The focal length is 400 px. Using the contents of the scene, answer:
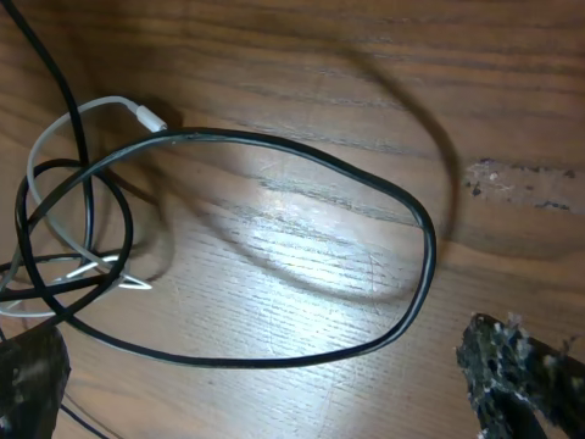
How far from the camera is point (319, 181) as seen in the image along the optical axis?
0.595ft

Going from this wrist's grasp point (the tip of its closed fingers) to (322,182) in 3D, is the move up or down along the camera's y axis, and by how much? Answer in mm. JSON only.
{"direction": "up", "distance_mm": 51}

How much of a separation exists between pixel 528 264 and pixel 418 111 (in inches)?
3.00

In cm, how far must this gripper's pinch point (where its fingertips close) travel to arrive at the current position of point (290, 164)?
10.6

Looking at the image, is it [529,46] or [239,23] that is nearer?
[529,46]

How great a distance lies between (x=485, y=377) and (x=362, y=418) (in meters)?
0.16

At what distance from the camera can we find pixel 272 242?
0.20 m

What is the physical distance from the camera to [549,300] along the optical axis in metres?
0.17

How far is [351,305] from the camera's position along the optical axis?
203mm

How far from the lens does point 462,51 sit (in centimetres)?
14.6

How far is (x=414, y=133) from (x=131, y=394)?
283 mm

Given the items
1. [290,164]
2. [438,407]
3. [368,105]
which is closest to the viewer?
[368,105]

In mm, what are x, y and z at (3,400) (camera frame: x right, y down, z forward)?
(-54, 34, 69)

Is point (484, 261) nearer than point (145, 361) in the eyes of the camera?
Yes

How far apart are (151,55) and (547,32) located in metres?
0.16

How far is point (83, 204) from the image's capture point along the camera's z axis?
233 millimetres

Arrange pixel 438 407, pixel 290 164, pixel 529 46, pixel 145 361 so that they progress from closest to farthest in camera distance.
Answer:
pixel 529 46 → pixel 290 164 → pixel 438 407 → pixel 145 361

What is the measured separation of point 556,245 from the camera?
0.16 m

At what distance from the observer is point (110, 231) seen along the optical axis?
23.5 cm

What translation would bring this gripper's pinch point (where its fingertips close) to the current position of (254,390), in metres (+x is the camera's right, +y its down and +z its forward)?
(-0.015, 0.075, 0.157)

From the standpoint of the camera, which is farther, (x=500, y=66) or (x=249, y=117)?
(x=249, y=117)

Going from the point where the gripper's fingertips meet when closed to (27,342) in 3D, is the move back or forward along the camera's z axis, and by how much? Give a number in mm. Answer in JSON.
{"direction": "back", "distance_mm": 17}

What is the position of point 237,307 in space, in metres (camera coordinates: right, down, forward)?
(-0.033, 0.051, 0.228)

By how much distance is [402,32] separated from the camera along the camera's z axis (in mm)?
148

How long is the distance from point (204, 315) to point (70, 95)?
146mm

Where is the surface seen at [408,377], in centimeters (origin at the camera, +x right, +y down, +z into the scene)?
(5.9, 8.1, 21.0)

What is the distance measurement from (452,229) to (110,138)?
0.579ft
